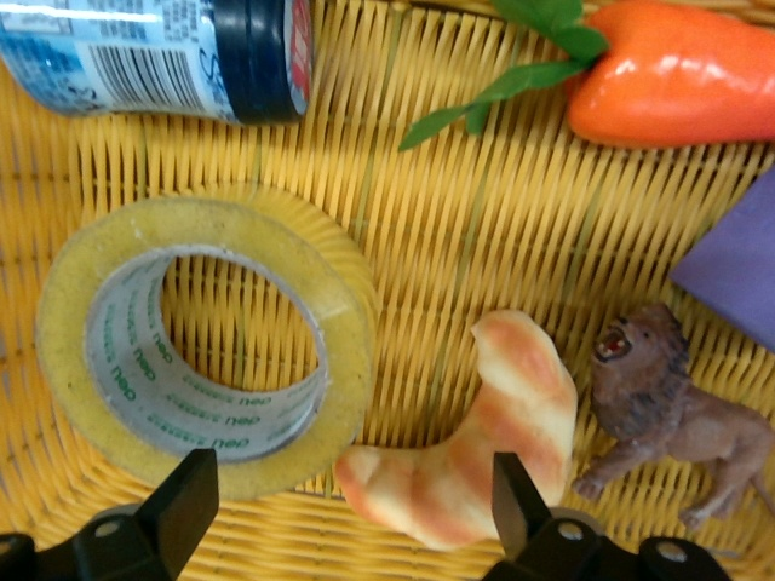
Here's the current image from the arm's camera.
planar fingertip move to the yellow basket at (555, 226) (inches; positive means right and up) = +3, +3
the striped croissant toy at (431, 493) L/R of the jaws = right
delta to the orange carrot toy at (676, 75) (gripper frame) (inches; use signs: + is right and up and forward) = +4, +5, -1
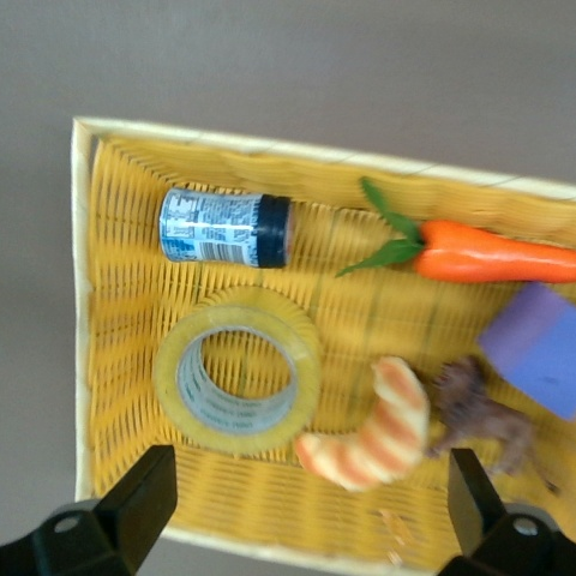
planar fingertip move to the orange carrot toy at (449, 251) (inches; count right and up as positive) = +3, +3
the tape at (220, 420) L/R of the jaws = left
delta to the yellow basket at (257, 507) (gripper frame) (inches; count right and up and forward as positive) = -2, -5, +7
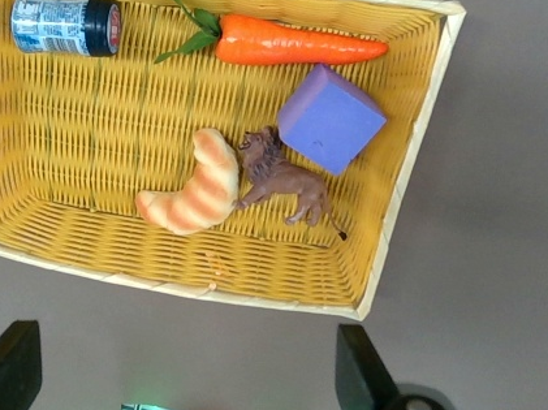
planar fingertip move to the yellow basket at (65, 133) (inches; count right and up as positive) = -6, +2
the orange carrot toy at (247, 39) L/R of the jaws = right
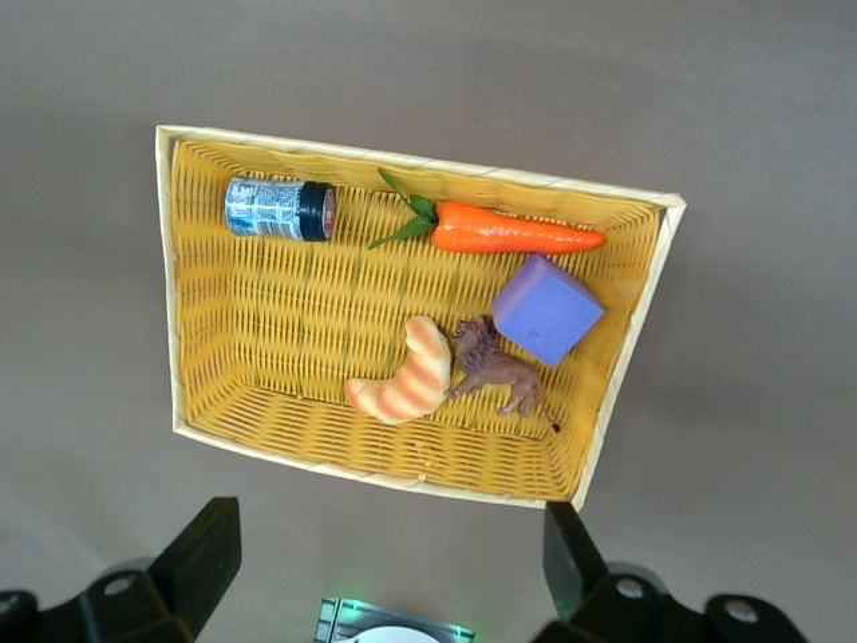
planar fingertip move to the yellow basket at (277, 320) (inches; positive means right and up) = -5, +1
the dark can at (277, 208) L/R of the jaws = left
